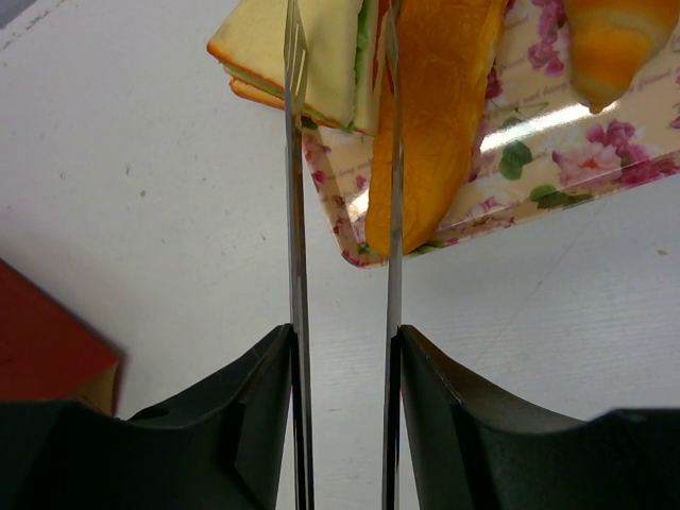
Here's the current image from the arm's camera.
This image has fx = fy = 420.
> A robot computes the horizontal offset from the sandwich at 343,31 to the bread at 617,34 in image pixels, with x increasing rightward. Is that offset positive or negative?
Positive
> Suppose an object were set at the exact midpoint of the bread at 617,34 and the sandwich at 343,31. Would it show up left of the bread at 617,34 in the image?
Yes
